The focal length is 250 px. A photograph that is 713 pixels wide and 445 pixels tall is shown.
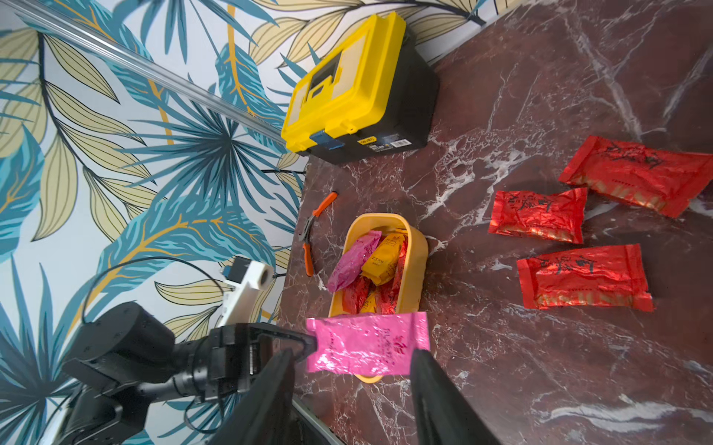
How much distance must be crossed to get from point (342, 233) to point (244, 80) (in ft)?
1.635

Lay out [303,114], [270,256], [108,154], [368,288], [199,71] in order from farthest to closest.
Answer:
1. [270,256]
2. [199,71]
3. [108,154]
4. [303,114]
5. [368,288]

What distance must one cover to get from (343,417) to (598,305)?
1.448 feet

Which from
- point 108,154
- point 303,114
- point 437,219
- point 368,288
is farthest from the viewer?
point 108,154

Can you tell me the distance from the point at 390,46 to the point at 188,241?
69.6 centimetres

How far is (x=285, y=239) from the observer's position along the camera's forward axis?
90.8 cm

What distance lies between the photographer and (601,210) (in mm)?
267

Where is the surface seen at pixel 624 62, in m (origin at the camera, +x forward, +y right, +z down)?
(0.284, 0.312, -0.166)

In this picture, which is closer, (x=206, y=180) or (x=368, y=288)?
(x=368, y=288)

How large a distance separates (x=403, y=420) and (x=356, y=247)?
26.1 cm

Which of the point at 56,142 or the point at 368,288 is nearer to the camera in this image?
the point at 368,288

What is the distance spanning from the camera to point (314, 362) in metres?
0.282

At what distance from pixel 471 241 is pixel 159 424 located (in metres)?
0.850

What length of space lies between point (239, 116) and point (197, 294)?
54.1 centimetres

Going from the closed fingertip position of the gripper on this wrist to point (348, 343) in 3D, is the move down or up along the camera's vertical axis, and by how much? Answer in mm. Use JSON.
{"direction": "down", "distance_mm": 75}

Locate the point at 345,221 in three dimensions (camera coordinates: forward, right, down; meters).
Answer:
(0.635, -0.010, 0.005)

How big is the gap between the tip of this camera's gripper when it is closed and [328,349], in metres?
0.203

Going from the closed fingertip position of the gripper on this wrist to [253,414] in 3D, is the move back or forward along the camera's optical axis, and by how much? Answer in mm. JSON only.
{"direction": "back", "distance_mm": 31}

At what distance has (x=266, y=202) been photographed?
88.0 centimetres

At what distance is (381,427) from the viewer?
0.405 meters

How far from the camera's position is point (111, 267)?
615 millimetres

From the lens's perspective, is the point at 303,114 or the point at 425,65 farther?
the point at 303,114

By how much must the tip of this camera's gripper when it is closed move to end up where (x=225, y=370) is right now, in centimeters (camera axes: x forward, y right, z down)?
(15.8, -12.6, 9.2)

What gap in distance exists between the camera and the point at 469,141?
16.41 inches

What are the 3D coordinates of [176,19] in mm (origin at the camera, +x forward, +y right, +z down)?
(573, -397, -427)

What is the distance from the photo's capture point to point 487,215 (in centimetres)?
36.0

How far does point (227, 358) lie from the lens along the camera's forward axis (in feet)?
0.847
